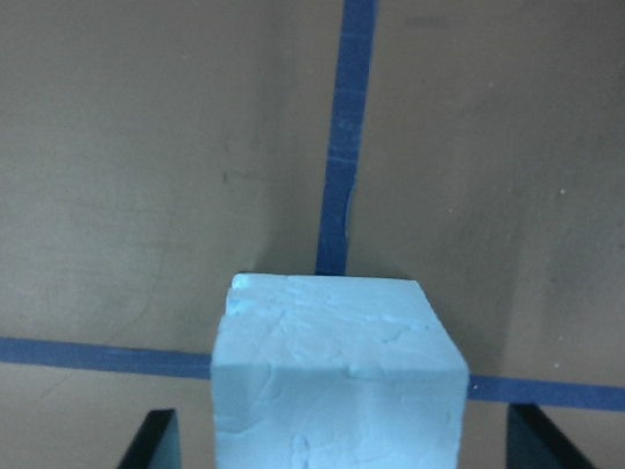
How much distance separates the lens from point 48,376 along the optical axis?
190mm

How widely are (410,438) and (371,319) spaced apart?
0.033 meters

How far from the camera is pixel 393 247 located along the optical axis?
0.588 feet

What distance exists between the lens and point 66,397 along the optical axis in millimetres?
192

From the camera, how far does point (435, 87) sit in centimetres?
16.5

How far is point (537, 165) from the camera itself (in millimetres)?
172

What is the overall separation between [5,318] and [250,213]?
0.093 metres

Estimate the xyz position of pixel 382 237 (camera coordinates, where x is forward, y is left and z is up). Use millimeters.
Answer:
(178, -23, -1)

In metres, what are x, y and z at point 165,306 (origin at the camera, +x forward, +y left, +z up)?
(0.183, 0.050, -0.024)

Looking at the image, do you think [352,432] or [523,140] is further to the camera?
[523,140]

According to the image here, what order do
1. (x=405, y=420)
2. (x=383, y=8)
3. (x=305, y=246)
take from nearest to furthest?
(x=405, y=420) < (x=383, y=8) < (x=305, y=246)

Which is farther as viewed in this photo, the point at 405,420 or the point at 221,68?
the point at 221,68

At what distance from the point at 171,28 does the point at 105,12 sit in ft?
0.065

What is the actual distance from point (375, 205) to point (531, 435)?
0.079 meters

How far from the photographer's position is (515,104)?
167 millimetres

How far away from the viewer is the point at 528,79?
0.165 m

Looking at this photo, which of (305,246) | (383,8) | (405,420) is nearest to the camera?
(405,420)

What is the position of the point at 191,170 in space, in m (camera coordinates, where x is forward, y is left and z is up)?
(0.170, 0.038, 0.020)

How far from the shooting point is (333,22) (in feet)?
0.520

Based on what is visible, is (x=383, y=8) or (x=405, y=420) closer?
(x=405, y=420)

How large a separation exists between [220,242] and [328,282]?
0.124ft

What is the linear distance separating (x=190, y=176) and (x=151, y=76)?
32mm

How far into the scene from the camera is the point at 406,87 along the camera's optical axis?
0.164 metres
